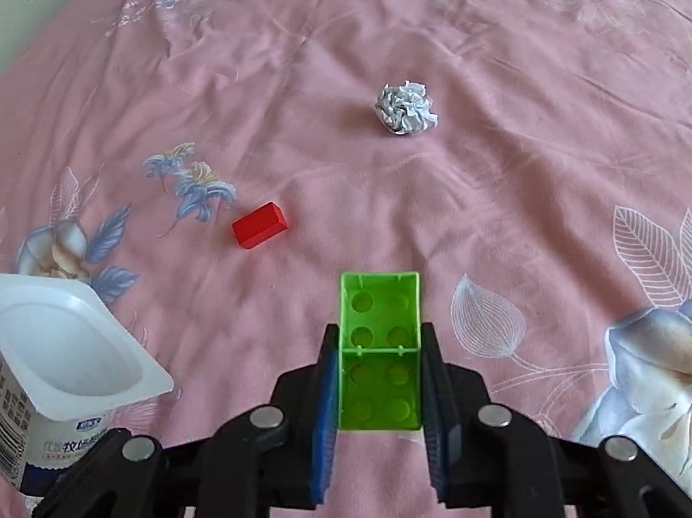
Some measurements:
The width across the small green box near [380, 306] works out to 2.1 cm.
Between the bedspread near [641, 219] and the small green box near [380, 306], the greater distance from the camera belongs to the bedspread.
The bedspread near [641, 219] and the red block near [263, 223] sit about 31.2 cm from each other.
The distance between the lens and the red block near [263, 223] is 32.9 cm.
